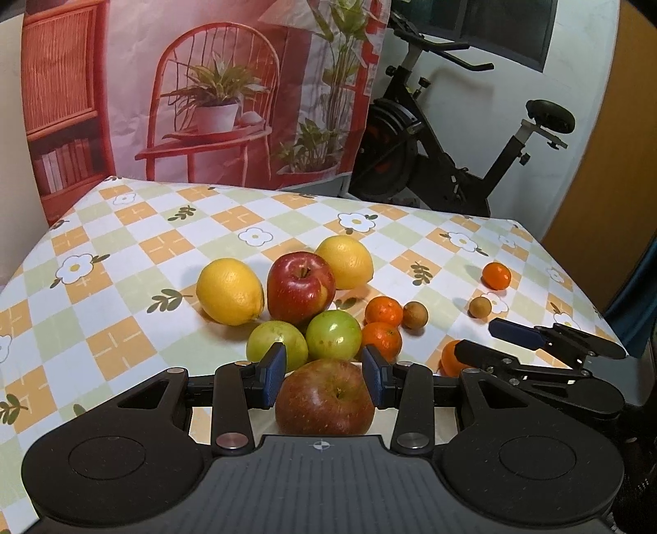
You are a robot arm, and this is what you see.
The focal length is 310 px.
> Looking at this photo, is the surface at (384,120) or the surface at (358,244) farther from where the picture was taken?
surface at (384,120)
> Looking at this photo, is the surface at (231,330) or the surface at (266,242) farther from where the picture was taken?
surface at (266,242)
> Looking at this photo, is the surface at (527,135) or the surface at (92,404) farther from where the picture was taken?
surface at (527,135)
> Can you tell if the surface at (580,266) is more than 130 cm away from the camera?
no
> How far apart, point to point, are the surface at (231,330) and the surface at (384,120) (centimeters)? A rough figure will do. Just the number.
128
